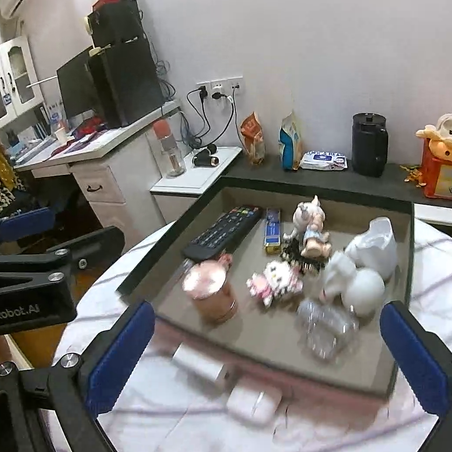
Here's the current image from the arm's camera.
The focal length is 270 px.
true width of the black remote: 44 mm
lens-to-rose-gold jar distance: 253 mm
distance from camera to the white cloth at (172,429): 189 mm
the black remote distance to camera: 337 mm
